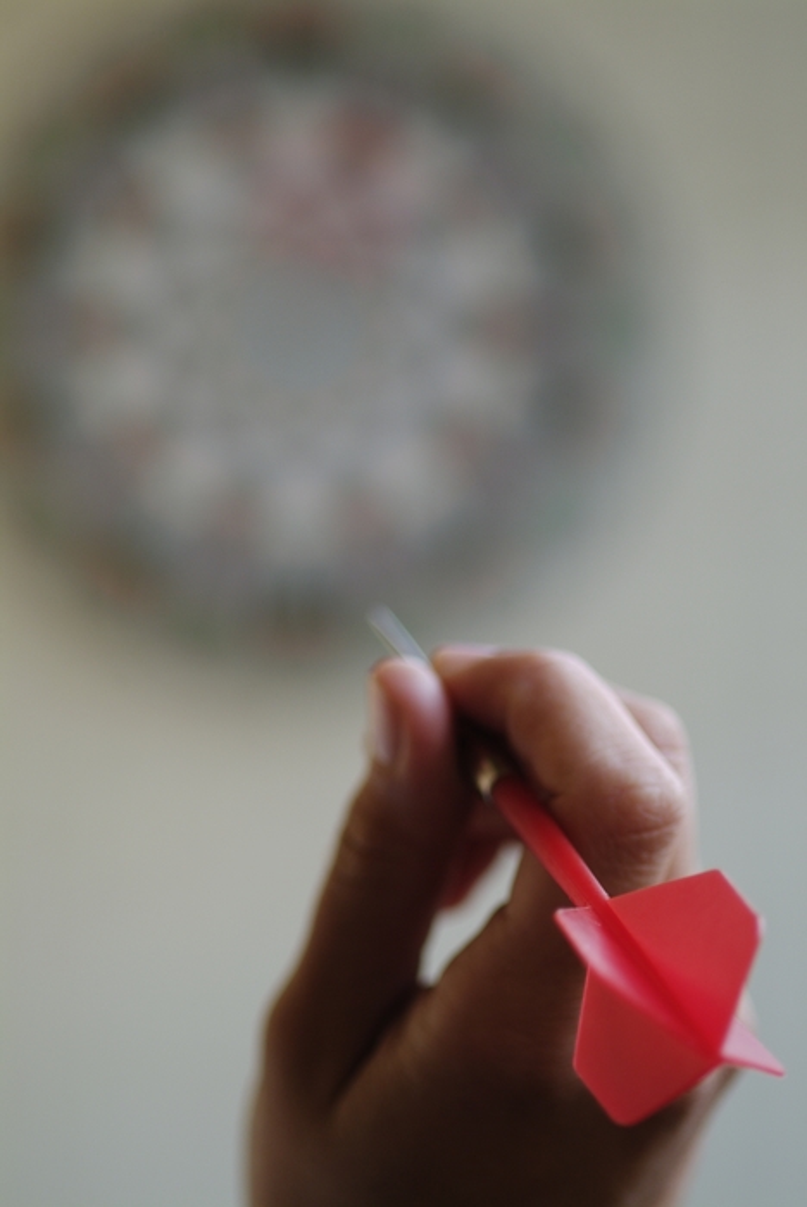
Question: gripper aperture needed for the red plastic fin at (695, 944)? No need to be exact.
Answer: 0.02 meters

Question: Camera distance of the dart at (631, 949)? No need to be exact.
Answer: 0.25 meters

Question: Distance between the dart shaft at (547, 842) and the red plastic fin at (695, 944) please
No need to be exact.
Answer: 0.08 meters

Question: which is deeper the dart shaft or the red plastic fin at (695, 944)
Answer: the dart shaft

